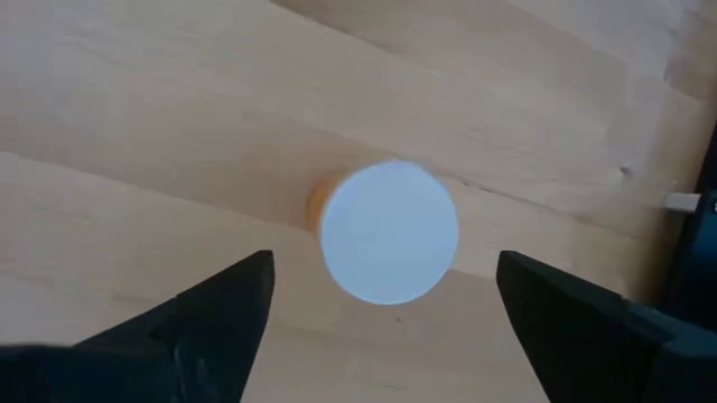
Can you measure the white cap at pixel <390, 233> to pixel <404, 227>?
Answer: about 5 mm
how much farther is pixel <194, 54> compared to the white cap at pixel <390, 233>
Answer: about 42 mm
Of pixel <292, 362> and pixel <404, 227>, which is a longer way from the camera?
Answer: pixel <292, 362>
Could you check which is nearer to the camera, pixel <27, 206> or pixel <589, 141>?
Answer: pixel <27, 206>
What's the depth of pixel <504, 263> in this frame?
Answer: about 101 mm
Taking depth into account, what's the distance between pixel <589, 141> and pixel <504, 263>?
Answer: about 147 mm
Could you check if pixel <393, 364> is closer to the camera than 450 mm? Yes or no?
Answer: yes
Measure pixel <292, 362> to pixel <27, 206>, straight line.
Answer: about 132 mm
